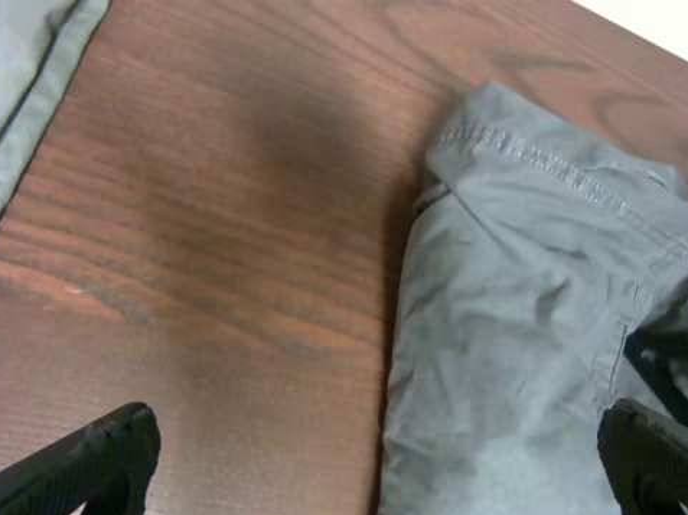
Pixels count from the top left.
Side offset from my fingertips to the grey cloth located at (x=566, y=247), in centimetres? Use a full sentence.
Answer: Measured left/right from the fingertips, the grey cloth located at (x=566, y=247) sits 12.0cm to the right.
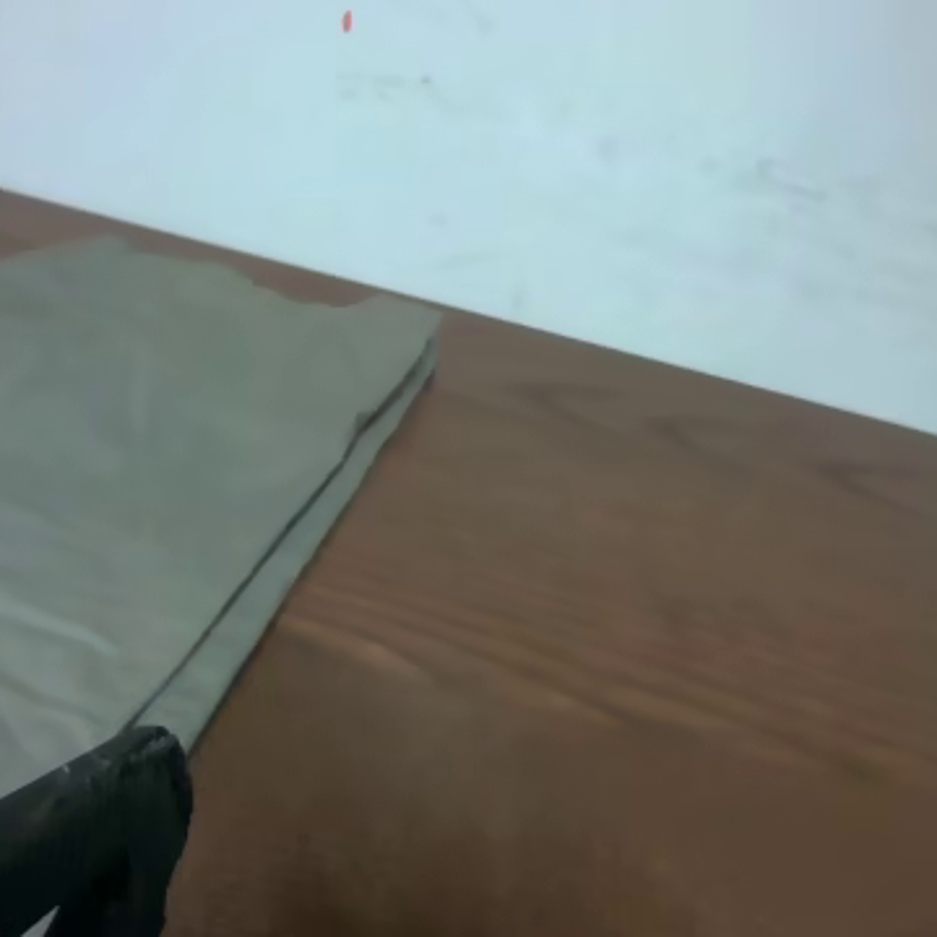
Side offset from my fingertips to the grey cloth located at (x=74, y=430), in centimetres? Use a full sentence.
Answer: Measured left/right from the fingertips, the grey cloth located at (x=74, y=430) sits 22.7cm to the left.
